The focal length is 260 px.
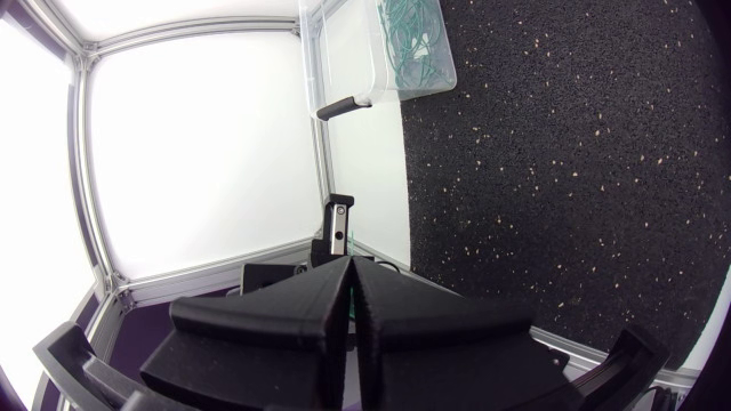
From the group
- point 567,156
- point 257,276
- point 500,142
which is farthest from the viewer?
point 500,142

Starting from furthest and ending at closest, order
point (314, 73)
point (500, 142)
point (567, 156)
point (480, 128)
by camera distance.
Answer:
point (314, 73) → point (480, 128) → point (500, 142) → point (567, 156)

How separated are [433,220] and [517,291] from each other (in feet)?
0.660

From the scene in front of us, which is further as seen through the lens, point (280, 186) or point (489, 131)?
point (280, 186)

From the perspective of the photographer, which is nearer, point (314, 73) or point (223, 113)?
point (314, 73)

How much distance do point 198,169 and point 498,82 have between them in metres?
0.722

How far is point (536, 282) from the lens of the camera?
287 millimetres

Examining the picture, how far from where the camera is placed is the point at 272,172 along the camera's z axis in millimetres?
747

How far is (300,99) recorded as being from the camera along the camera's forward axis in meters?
0.761

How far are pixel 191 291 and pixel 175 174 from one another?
0.342 meters

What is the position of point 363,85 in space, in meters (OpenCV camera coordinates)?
(0.016, -0.190, 0.432)

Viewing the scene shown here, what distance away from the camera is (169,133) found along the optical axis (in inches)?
22.48

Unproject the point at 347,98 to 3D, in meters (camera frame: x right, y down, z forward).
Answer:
(-0.008, -0.108, 0.285)

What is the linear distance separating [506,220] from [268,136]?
2.140ft

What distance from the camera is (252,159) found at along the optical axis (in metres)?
0.711

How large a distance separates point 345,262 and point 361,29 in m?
0.464

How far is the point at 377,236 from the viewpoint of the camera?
2.159 feet

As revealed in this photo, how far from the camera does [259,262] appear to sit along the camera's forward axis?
719 mm

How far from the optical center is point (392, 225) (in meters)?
0.592

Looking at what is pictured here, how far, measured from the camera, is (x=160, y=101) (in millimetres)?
540

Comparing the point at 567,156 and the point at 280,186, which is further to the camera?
the point at 280,186

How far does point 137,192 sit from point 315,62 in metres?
0.601

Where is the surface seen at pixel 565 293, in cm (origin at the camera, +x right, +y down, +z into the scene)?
(28.6, 13.7, 24.4)
